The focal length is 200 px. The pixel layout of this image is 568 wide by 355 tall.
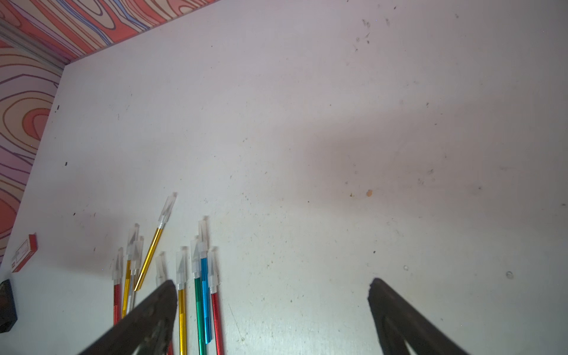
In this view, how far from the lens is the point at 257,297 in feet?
0.804

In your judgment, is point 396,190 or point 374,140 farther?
point 374,140

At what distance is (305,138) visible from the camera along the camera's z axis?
272 mm

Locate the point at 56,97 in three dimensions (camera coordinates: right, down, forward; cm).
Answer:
(-62.7, -21.5, 57.0)

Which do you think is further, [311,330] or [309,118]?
[309,118]

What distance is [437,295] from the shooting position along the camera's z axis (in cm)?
18.8

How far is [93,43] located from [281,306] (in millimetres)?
780

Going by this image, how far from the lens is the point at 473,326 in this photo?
17.5 centimetres

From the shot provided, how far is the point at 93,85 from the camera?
0.511 metres

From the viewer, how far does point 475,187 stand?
0.197 m

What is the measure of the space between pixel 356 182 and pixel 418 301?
0.123 m

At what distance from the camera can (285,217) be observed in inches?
10.08

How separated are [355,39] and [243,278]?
1.121 ft

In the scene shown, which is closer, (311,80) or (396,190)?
(396,190)

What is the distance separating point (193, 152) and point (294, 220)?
0.673ft

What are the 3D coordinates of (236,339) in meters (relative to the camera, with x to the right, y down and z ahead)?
(-0.046, 0.184, 0.242)

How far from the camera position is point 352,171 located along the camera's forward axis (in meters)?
0.241

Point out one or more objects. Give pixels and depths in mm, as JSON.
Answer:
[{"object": "capped knives", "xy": [198, 307], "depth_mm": 262}]
